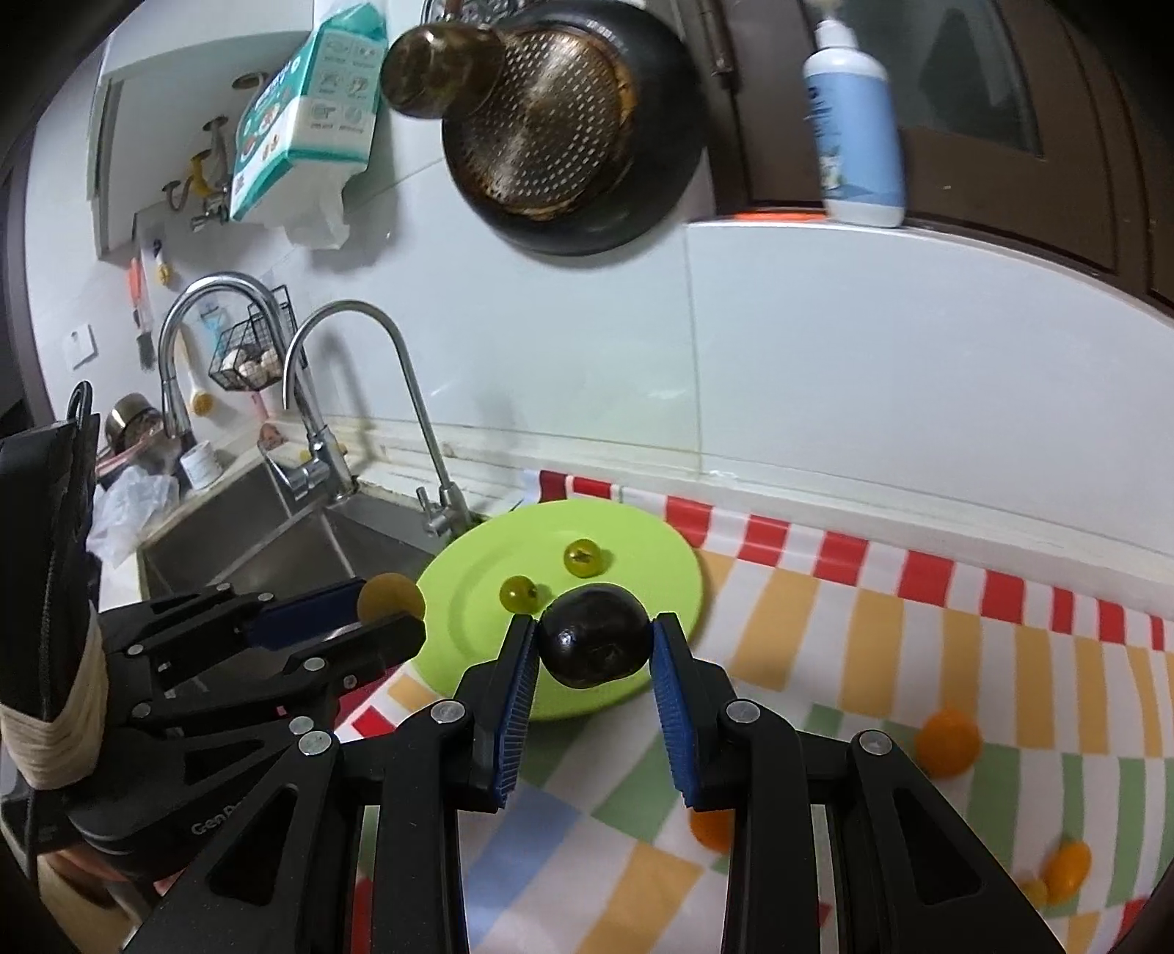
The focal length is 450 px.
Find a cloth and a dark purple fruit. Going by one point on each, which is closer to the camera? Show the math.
Cloth: at (954, 660), depth ≈ 22.1 cm
Dark purple fruit: at (596, 633), depth ≈ 11.1 cm
Compare the depths: 11.1 < 22.1
Closer to the camera: dark purple fruit
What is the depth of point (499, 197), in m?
0.280
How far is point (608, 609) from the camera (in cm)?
11.4
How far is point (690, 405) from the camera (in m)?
0.352
